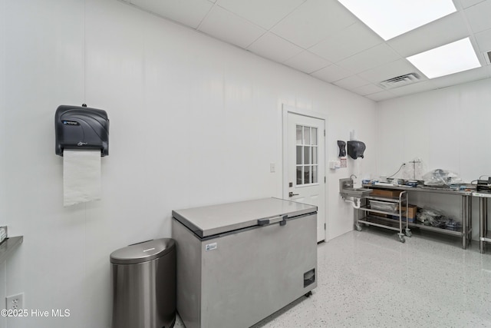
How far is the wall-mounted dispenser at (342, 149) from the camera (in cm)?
373.4
